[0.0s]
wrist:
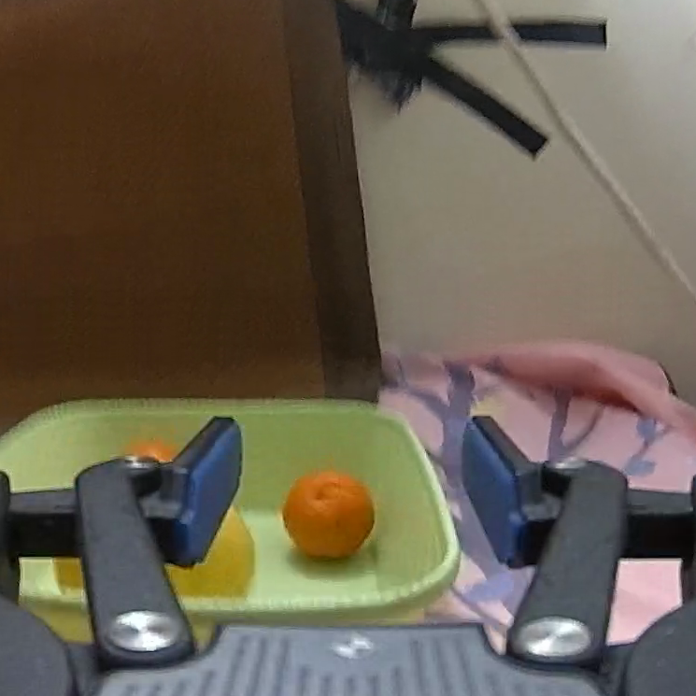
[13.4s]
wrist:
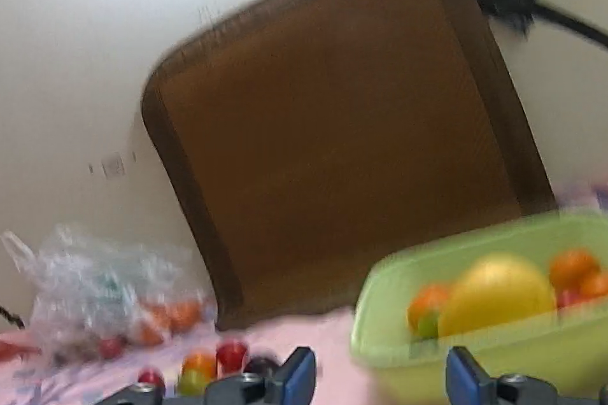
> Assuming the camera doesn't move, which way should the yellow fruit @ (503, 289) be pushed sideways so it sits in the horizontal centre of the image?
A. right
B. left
B. left
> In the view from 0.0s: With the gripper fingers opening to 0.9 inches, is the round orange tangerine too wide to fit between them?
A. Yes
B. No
A. Yes
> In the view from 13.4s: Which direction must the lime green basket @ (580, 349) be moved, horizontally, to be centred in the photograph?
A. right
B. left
B. left
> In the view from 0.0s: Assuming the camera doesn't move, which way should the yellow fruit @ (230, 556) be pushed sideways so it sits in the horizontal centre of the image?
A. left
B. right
B. right
